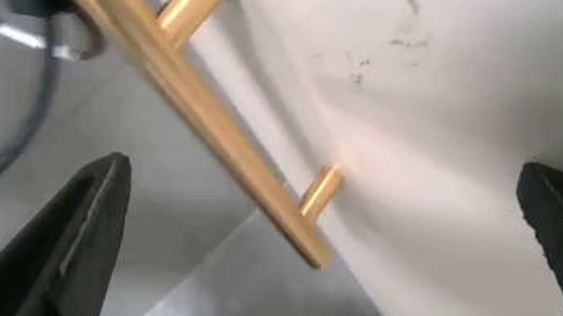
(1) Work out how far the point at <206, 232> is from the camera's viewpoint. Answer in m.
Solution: About 0.926 m
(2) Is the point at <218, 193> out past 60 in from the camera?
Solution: No
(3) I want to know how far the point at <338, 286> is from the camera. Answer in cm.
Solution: About 83.4 cm
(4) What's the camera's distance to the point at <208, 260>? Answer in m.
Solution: About 0.954 m
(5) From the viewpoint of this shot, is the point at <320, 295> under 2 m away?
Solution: Yes
